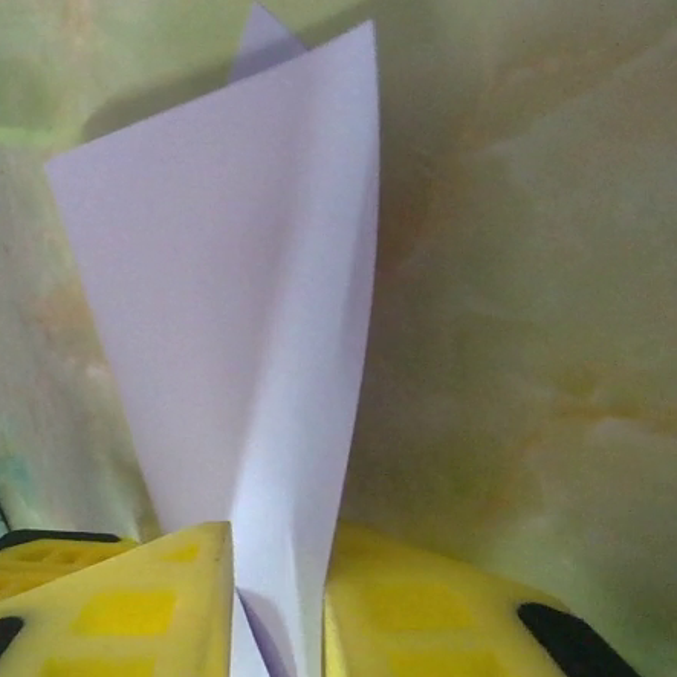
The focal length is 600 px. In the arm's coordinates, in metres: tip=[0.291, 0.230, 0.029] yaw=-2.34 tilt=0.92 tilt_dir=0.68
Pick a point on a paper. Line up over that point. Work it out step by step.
Paper: pixel (219, 219)
Spot straight below the gripper: (312, 521)
Offset right in the picture: about -0.025 m
Offset up in the picture: about 0.047 m
Picture right, in the arm's axes = (cos(yaw), sin(yaw)) = (cos(-2.34), sin(-2.34)) = (-0.696, -0.718)
Picture up, in the arm's axes = (-sin(yaw), cos(yaw)) = (0.718, -0.696)
Move = offset right * picture right + offset up * picture up = -0.025 * (-0.696, -0.718) + 0.047 * (0.718, -0.696) = (0.051, -0.015) m
Target = tip + move = (0.291, 0.230) + (0.051, -0.015) = (0.342, 0.215) m
Distance to move = sqrt(0.051^2 + (-0.015)^2) = 0.053 m
Lined up already (within 0.02 m)? 0.053 >= 0.02, so no
